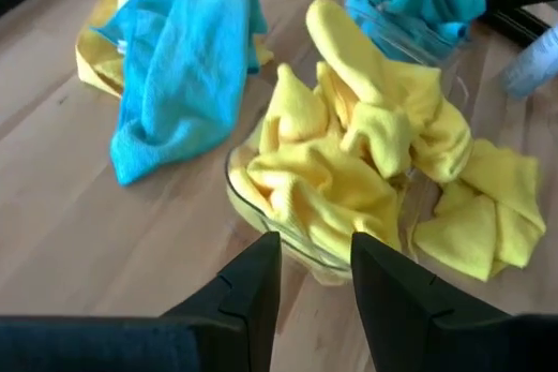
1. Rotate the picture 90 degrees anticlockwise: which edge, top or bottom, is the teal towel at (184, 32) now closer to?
bottom
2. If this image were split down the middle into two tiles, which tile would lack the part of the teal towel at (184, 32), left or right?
right
